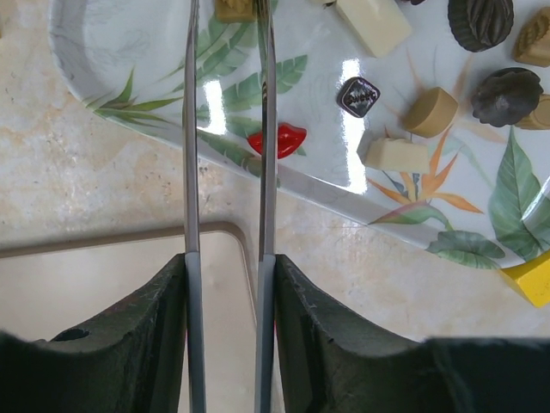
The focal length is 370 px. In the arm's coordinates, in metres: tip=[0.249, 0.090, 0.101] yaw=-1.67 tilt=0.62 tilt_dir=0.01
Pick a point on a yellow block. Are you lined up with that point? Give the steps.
Yellow block: pixel (541, 279)
Where the gripper would land if lowered straight down: (246, 206)
Gap right in the picture ≈ 0.172 m
Gap up in the picture ≈ -0.032 m
Picture right, in the arm's axes = (cos(yaw), sin(yaw)) = (cos(-1.67), sin(-1.67)) = (-0.099, -0.995)
Picture up, in the arm's axes = (-sin(yaw), cos(yaw)) = (0.995, -0.099)
Move = gap right * picture right + gap up * picture up = 0.172 * (-0.099, -0.995) + (-0.032) * (0.995, -0.099) = (-0.049, -0.168) m
Target = tip + move = (0.249, 0.090) + (-0.049, -0.168) = (0.200, -0.078) m
Distance to move = sqrt((-0.049)^2 + (-0.168)^2) = 0.175 m
Lined up (within 0.02 m)? 0.175 >= 0.02, so no
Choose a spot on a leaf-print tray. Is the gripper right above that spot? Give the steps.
Leaf-print tray: pixel (486, 211)
Where the gripper would land if lowered straight down: (246, 206)
Gap right in the picture ≈ 0.146 m
Gap up in the picture ≈ 0.003 m
Picture right, in the arm's axes = (cos(yaw), sin(yaw)) = (cos(-1.67), sin(-1.67)) = (-0.099, -0.995)
Picture up, in the arm's axes = (-sin(yaw), cos(yaw)) = (0.995, -0.099)
Move = gap right * picture right + gap up * picture up = 0.146 * (-0.099, -0.995) + 0.003 * (0.995, -0.099) = (-0.011, -0.146) m
Target = tip + move = (0.249, 0.090) + (-0.011, -0.146) = (0.238, -0.056) m
Distance to move = sqrt((-0.011)^2 + (-0.146)^2) = 0.146 m
Lined up (within 0.02 m)? 0.146 >= 0.02, so no
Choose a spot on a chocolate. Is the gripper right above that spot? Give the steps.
Chocolate: pixel (481, 17)
Where the gripper would land if lowered straight down: (246, 206)
Gap right in the picture ≈ 0.114 m
Gap up in the picture ≈ 0.104 m
Picture right, in the arm's axes = (cos(yaw), sin(yaw)) = (cos(-1.67), sin(-1.67)) = (-0.099, -0.995)
Picture up, in the arm's axes = (-sin(yaw), cos(yaw)) = (0.995, -0.099)
Move = gap right * picture right + gap up * picture up = 0.114 * (-0.099, -0.995) + 0.104 * (0.995, -0.099) = (0.092, -0.124) m
Target = tip + move = (0.249, 0.090) + (0.092, -0.124) = (0.341, -0.034) m
Distance to move = sqrt(0.092^2 + (-0.124)^2) = 0.154 m
Lined up (within 0.02 m)? 0.154 >= 0.02, so no
